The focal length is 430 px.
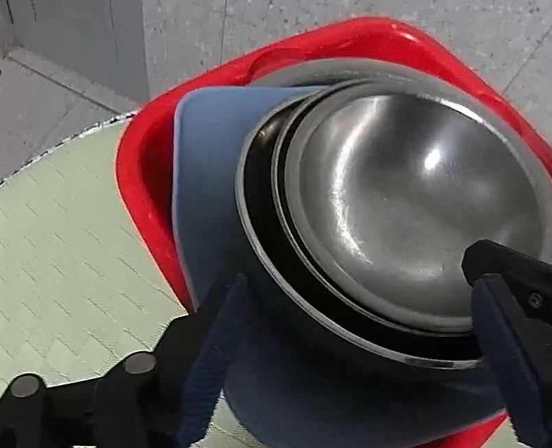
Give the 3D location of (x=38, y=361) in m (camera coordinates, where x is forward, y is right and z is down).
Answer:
(0.229, -0.146, 0.087)

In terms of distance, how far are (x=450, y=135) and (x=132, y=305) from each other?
200 mm

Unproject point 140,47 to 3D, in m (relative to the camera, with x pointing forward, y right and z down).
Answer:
(1.235, -0.437, -0.523)

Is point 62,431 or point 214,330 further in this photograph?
point 214,330

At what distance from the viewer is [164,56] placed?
1164 mm

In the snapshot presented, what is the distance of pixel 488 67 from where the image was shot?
2.361ft

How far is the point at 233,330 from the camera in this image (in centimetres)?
10.8

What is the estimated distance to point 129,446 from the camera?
0.06 m

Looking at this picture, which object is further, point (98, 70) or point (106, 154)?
point (98, 70)

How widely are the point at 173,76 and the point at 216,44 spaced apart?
0.818 feet

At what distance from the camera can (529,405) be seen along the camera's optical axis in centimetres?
6.7

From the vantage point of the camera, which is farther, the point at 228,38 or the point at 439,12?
the point at 228,38

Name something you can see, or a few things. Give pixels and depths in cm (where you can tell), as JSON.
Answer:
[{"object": "round pale green woven mat", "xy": [33, 260], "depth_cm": 25.4}, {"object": "red rounded-square plastic tray", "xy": [417, 50]}]

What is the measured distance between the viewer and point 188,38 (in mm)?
1046

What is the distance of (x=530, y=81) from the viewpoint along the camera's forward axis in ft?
2.29

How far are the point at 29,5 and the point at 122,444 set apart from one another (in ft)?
5.94

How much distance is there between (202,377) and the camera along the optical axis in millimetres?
86

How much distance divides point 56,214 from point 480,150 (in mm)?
255
